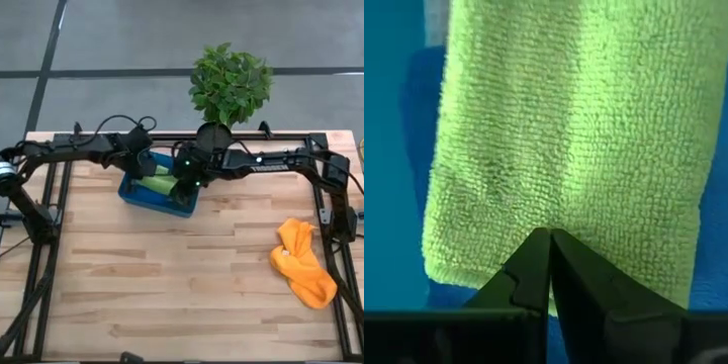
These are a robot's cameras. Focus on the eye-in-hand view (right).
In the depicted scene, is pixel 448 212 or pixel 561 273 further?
pixel 448 212

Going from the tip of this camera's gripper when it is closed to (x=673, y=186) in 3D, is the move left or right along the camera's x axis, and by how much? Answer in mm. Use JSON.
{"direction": "right", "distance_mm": 38}

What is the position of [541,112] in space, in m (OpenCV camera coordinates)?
(-0.002, -0.023, 0.108)

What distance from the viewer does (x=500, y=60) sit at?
0.106 meters

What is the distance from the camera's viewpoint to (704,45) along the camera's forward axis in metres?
0.099

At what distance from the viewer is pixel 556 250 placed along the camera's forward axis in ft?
0.293

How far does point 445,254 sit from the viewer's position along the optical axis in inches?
4.26

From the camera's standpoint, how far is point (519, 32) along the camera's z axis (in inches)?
4.16

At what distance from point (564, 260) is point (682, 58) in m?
0.069

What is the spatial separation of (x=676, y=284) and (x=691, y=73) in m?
0.065

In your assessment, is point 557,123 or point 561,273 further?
point 557,123

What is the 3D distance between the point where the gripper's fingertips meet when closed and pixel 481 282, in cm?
2.7

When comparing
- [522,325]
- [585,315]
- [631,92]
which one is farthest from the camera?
[631,92]

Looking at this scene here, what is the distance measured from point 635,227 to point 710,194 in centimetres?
4.2

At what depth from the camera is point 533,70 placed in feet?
0.353

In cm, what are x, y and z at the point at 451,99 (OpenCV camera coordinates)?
(-3.1, -2.7, 10.5)

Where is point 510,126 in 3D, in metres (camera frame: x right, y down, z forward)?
(-0.012, -0.018, 0.107)

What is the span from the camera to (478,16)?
10.3 centimetres

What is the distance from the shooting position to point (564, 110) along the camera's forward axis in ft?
0.354

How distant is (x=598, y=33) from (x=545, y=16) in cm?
1.8

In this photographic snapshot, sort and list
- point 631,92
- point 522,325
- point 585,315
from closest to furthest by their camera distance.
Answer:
point 522,325 → point 585,315 → point 631,92

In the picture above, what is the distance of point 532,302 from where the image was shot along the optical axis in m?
0.060

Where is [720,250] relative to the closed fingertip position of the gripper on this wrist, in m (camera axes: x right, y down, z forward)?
(0.064, 0.006, 0.018)

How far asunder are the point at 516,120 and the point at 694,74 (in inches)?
2.16

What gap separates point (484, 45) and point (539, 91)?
0.023m

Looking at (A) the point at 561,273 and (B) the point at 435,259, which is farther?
(B) the point at 435,259
